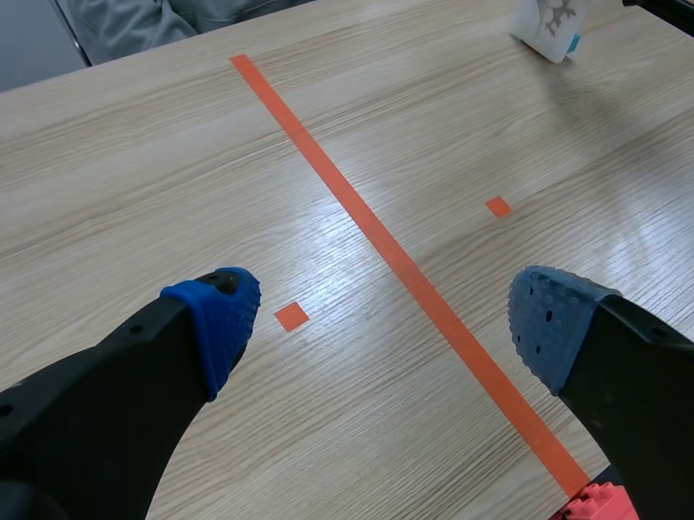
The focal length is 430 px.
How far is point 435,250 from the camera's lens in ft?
1.221

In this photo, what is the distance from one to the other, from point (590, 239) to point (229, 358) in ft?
1.229

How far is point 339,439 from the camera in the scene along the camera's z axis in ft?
0.953

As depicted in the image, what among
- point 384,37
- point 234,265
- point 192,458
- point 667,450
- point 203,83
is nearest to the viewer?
point 667,450

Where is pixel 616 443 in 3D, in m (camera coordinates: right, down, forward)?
(0.056, 0.037, 0.089)

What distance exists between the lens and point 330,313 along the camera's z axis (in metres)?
0.338

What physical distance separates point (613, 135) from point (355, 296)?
0.344 metres

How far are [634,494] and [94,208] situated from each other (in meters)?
0.427

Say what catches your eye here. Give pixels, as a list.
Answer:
- studded brick (590,507)

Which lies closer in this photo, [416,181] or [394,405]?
[394,405]

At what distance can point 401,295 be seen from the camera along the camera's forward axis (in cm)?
34.8

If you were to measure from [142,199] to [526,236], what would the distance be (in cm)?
35.2

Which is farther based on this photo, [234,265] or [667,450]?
[234,265]

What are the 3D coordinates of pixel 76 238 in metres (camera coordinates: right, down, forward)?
(-0.237, -0.026, 0.365)

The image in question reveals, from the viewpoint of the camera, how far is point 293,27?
535mm

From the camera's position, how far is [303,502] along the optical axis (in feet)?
0.888

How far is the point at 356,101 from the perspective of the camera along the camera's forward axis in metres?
0.469

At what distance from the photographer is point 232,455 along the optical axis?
283 mm
